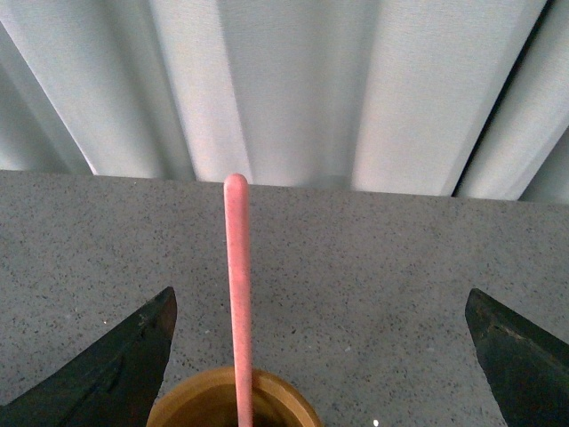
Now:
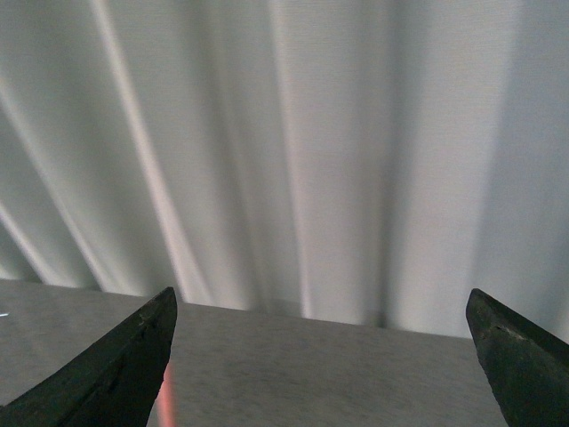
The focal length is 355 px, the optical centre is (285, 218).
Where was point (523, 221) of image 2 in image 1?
[282, 28]
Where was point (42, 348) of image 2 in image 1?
out of view
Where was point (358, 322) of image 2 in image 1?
[153, 176]
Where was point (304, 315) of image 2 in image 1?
[92, 172]
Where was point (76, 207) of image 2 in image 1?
out of view
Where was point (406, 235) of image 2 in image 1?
[165, 57]
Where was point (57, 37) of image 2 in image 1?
out of view
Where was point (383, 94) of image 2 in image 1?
out of view
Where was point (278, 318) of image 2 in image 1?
[59, 177]
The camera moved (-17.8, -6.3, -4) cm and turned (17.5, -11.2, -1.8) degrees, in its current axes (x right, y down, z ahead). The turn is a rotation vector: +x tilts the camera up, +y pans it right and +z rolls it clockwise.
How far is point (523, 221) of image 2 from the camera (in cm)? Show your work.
Same point in image 1: (282, 28)
Lens distortion: small
Corrected for the turn = (282, 28) rotated by (-17.5, 11.2, 1.8) degrees = (353, 150)
Shift in x = 353 - 523 = -170 px
Pixels from centre = 353 - 285 = 68 px
Depth = (focal length * move right - pixels from centre * move ahead) / shift = (355 * (-17.8) - 68 * (-4)) / (-170) = (-6319 - (-272)) / (-170) = -6047 / (-170) = 35.6 cm
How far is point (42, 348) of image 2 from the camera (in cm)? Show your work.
Same point in image 1: out of view, so can't triangulate
Depth by eye ≈ 51.5 cm
